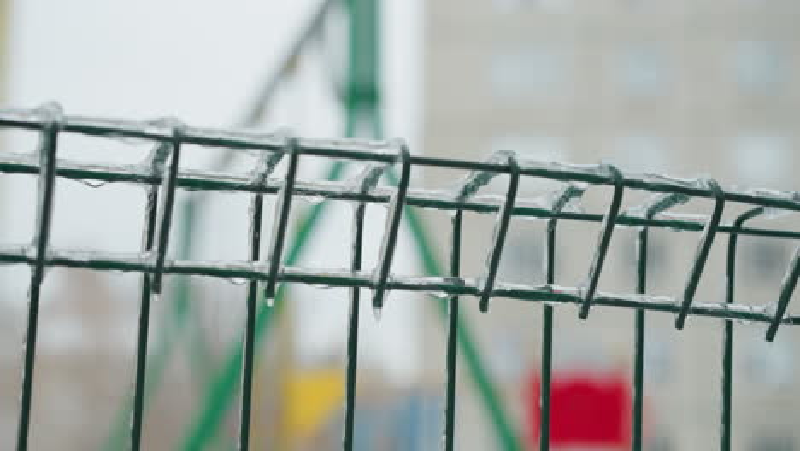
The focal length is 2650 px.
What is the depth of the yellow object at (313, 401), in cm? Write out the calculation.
Edge pixels: (298, 369), (298, 441)
Actual size ≈ 17.7 cm
Apparent size = 441 - 369 = 72 px
Depth = focal length × actual size / apparent size = 2650 × 17.7 / 72 = 651.5 cm
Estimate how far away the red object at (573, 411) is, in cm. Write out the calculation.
Edge pixels: (529, 409), (631, 409)
Actual size ≈ 20.7 cm
Apparent size = 631 - 529 = 102 px
Depth = focal length × actual size / apparent size = 2650 × 20.7 / 102 = 537.8 cm
